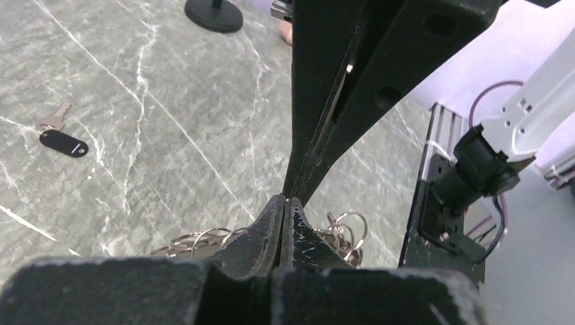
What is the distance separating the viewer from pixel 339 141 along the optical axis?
0.430ft

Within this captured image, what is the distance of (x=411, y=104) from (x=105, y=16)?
58.6cm

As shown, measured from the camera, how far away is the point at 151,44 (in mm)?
536

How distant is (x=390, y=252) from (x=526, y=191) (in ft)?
1.308

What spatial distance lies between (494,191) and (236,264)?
46.3 cm

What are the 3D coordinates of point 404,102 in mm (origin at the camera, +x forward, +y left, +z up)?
(697, -249, 127)

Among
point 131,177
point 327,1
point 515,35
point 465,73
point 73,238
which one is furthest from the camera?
point 465,73

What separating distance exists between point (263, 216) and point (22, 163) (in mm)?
353

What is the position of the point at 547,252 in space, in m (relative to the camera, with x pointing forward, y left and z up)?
(0.541, -0.440, -0.153)

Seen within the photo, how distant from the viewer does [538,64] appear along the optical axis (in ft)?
2.006

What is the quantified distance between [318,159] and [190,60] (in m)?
0.467

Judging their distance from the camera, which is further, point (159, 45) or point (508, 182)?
point (159, 45)

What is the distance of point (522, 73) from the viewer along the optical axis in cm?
63.3

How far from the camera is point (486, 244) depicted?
507 millimetres

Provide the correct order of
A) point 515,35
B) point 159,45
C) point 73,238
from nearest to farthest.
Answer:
1. point 73,238
2. point 159,45
3. point 515,35

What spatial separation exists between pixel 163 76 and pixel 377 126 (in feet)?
1.207

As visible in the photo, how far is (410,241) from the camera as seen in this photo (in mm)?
458

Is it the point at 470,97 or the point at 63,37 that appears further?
the point at 470,97

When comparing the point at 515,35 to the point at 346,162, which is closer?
the point at 346,162

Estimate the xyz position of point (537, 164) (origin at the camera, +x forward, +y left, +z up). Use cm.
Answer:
(72.3, -56.2, -0.4)

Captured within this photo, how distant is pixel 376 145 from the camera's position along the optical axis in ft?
1.875

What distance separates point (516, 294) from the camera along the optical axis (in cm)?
45.9

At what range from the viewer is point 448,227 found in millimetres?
483
